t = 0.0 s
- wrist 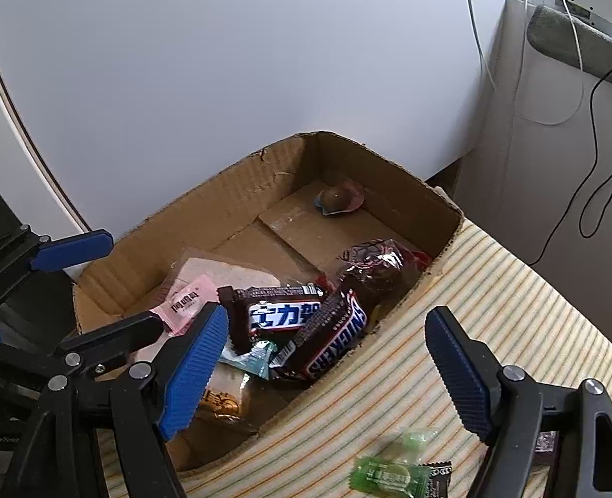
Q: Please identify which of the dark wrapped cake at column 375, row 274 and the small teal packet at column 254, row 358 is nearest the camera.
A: The small teal packet.
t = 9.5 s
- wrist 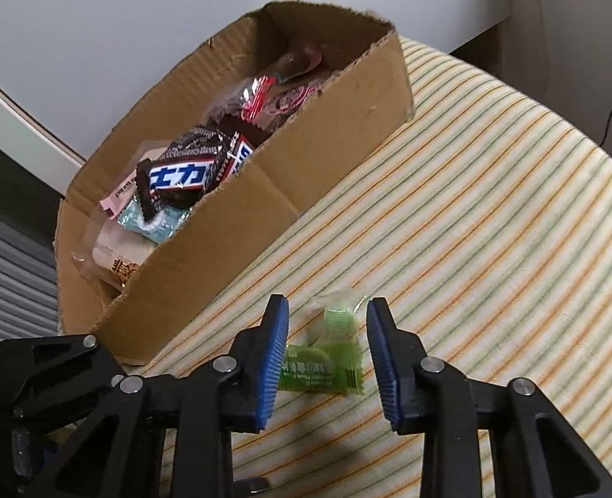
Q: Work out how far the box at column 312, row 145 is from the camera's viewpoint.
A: 5.5 inches.
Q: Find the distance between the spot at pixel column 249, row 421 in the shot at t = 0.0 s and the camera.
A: 6.5 inches.
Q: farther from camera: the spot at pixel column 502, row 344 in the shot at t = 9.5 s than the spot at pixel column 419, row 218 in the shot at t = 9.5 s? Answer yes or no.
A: No.
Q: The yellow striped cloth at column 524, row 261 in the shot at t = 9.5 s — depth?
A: 4.6 inches.
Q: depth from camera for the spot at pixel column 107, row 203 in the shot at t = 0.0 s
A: 8.2 inches.
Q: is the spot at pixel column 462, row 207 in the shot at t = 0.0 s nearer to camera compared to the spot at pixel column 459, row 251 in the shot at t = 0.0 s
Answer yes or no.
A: No.
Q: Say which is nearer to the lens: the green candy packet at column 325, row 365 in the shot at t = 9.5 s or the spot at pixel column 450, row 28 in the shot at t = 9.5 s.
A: The green candy packet at column 325, row 365 in the shot at t = 9.5 s.
